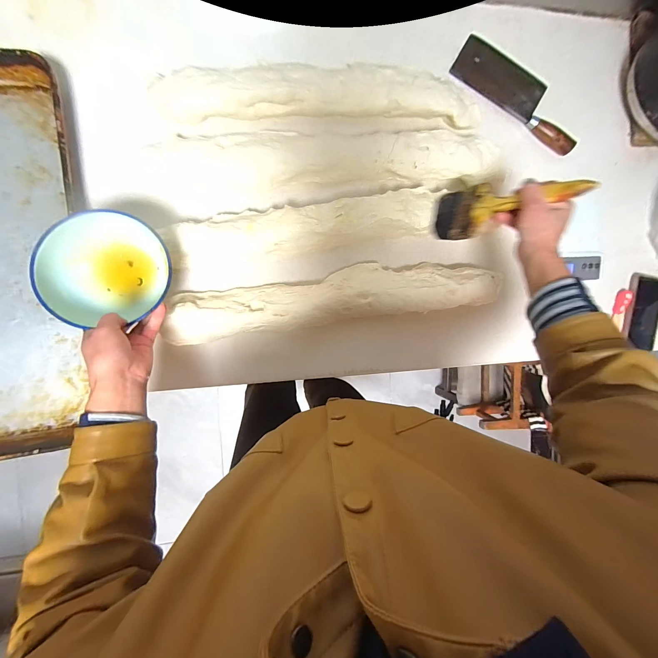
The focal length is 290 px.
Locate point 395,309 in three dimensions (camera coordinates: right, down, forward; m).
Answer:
(0.120, -0.036, 0.529)

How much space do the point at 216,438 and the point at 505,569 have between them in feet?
4.552

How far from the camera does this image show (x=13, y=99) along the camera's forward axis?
1.532 feet

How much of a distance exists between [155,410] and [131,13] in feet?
4.003

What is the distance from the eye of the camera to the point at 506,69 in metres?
0.595

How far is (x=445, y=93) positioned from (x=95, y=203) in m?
0.648

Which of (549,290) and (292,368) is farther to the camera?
(292,368)

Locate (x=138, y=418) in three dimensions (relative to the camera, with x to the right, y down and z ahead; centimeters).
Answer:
(-22.3, 10.5, 34.2)

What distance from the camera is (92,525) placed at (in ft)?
0.905

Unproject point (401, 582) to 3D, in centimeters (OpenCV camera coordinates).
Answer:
(3.7, 12.9, 14.8)

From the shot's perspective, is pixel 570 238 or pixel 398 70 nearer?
pixel 398 70

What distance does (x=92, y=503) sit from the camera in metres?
0.279

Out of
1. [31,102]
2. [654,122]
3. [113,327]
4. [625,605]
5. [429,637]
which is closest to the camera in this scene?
[429,637]

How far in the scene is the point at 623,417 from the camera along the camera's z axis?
0.247 metres

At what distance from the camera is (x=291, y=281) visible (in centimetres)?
54.5

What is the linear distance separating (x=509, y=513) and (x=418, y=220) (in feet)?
1.487

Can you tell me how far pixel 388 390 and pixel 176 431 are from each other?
0.985 meters

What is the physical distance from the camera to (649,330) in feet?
2.262

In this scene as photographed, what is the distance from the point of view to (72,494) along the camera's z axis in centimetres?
28.0

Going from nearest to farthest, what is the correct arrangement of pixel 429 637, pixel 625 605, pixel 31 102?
pixel 429 637
pixel 625 605
pixel 31 102

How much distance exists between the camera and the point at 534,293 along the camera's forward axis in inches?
15.72

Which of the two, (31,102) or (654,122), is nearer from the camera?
(31,102)

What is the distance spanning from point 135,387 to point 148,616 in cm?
23.0
